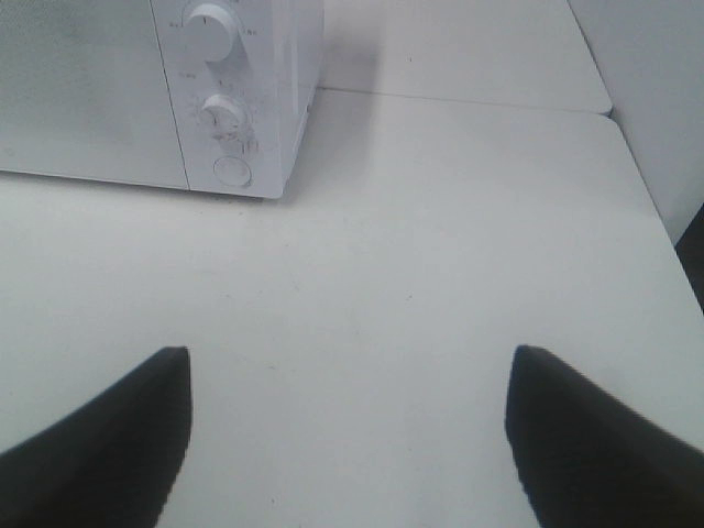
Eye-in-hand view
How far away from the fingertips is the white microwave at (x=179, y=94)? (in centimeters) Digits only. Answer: 40.7
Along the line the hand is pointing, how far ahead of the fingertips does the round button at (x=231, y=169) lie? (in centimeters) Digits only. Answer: 41.2
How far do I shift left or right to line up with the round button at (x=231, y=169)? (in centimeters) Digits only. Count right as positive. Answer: -10.5
